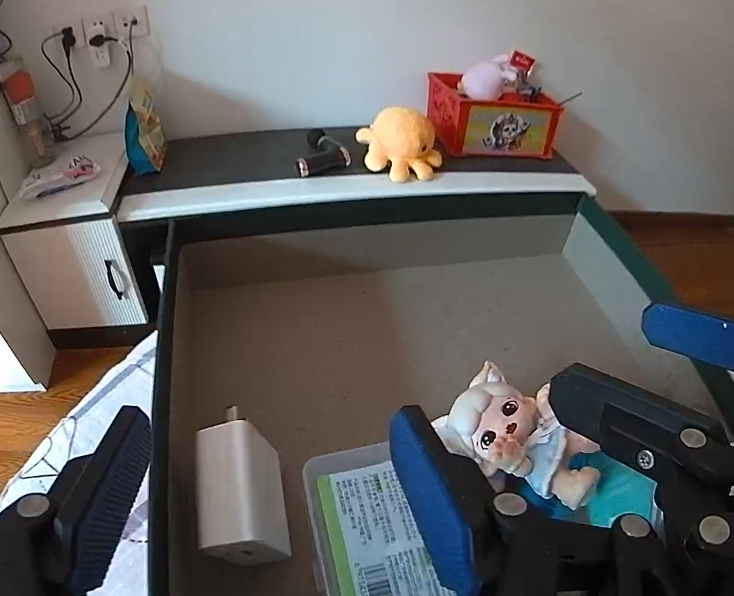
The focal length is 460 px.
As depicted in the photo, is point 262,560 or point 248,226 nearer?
point 262,560

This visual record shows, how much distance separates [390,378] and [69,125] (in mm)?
1165

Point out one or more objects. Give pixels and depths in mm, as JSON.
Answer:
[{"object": "dark-rimmed box", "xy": [159, 401], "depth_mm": 160}, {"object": "white plug charger", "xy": [241, 498], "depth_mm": 144}, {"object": "green label", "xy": [389, 557], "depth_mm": 142}]

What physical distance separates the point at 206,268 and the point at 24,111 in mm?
991

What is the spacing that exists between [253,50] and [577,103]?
3.386 feet

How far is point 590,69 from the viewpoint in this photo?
4.057ft

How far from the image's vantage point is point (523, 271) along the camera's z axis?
30.9cm

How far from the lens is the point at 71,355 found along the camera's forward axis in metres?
1.023

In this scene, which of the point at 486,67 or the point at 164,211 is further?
the point at 486,67

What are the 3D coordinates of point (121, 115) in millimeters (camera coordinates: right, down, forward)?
(-609, -478, 986)

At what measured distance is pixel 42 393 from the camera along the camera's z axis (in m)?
0.928

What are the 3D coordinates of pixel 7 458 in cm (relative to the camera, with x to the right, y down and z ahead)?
(-82.0, 39.2, 78.2)

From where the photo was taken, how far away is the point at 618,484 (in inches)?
6.32

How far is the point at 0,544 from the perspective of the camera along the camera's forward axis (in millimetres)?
49

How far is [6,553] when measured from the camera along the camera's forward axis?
0.158 feet

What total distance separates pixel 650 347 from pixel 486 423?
0.467ft

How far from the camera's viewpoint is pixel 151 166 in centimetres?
94.6

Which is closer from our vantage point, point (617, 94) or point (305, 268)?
point (305, 268)
